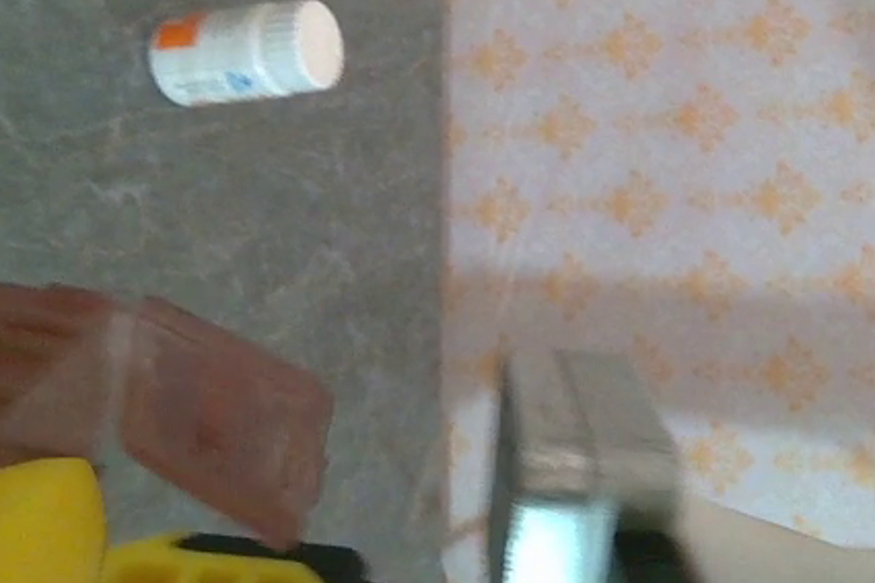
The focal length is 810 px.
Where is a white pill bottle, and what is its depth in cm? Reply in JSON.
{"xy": [262, 50], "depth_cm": 36.0}
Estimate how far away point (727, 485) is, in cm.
65.7
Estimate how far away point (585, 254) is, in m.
0.72
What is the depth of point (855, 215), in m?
0.64
